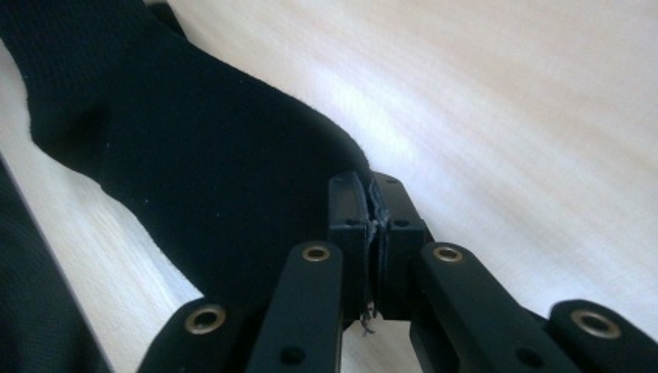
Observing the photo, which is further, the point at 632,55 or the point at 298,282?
the point at 632,55

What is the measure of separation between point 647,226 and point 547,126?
0.208 ft

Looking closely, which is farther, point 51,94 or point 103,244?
point 103,244

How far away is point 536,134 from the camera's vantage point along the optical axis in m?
0.178

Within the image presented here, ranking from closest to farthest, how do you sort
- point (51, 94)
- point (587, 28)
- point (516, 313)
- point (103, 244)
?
1. point (516, 313)
2. point (51, 94)
3. point (103, 244)
4. point (587, 28)

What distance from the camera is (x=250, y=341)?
0.197ft

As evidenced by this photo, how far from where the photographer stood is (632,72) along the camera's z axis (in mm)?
188

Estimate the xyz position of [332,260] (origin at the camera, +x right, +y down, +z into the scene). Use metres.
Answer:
(0.001, 0.015, 0.069)

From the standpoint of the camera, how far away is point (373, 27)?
0.223 m

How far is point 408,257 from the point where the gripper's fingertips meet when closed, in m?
0.038

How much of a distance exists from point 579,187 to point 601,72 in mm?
78

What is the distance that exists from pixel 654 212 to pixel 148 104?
0.237 metres

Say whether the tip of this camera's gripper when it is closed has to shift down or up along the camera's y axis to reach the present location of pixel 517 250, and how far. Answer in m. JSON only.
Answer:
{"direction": "down", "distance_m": 0.023}

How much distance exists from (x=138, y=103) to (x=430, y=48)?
168mm

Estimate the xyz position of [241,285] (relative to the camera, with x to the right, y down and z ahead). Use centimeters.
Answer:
(-2.7, 3.1, 10.4)

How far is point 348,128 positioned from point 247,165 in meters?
0.082

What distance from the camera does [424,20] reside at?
22.1 cm

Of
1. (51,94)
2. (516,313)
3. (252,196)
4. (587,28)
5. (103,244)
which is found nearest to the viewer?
(516,313)

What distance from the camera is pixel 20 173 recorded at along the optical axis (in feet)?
0.656

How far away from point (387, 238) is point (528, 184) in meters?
0.125

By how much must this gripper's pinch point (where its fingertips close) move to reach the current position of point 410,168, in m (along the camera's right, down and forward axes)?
(0.034, -0.016, 0.064)

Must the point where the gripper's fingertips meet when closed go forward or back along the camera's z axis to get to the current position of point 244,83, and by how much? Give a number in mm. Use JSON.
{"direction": "forward", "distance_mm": 31}

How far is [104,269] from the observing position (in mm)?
169

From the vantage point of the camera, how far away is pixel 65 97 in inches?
6.02

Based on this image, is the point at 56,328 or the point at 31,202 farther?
the point at 31,202

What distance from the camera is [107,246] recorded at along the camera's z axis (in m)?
0.175

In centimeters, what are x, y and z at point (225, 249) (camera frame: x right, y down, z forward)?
(-3.4, 2.1, 11.1)
